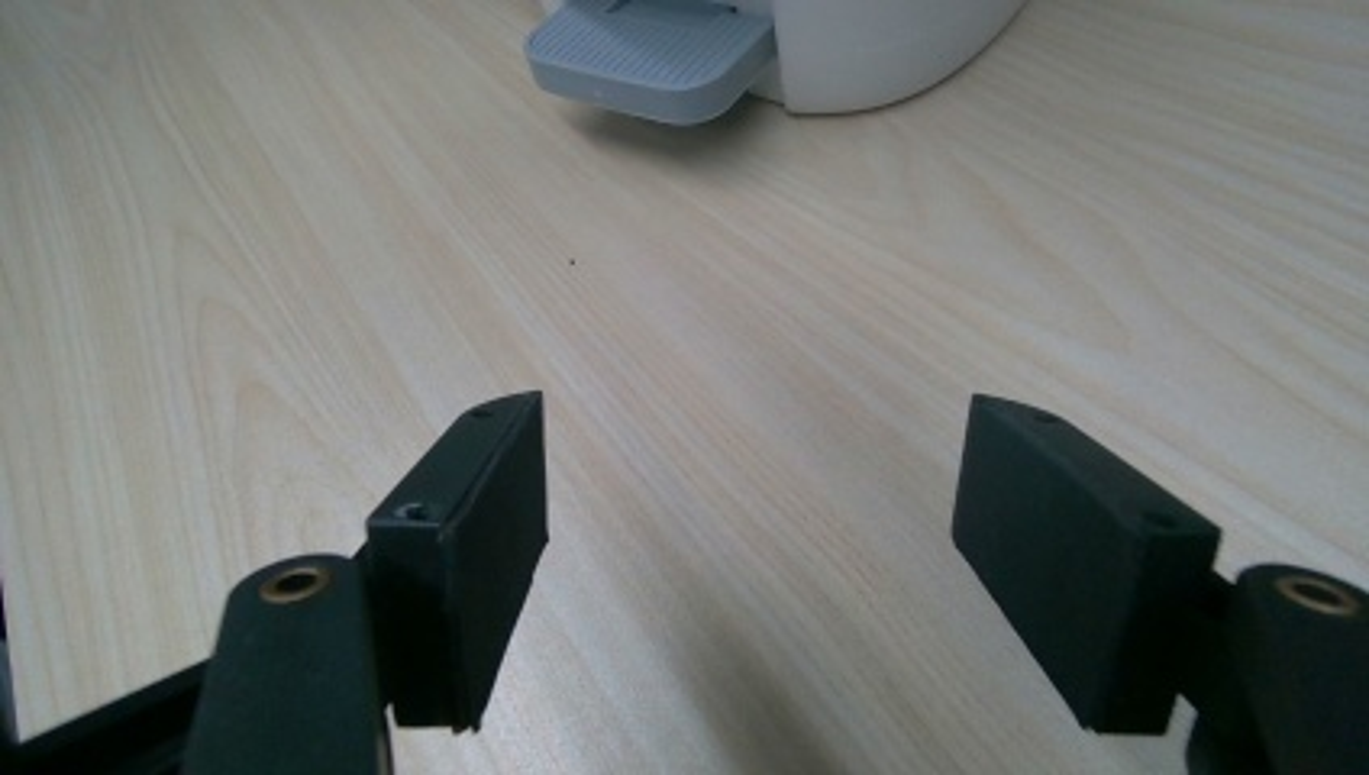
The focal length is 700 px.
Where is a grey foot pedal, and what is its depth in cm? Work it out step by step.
Position in the image: (657, 59)
Edges: (531, 62), (766, 62)
Apparent size = 766 - 531 = 235 px
Real size ≈ 6.6 cm
Distance = focal length × real size / apparent size = 700 × 6.6 / 235 = 19.7 cm
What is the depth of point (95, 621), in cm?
16.0
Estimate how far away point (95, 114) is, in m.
0.288
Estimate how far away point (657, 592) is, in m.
0.141
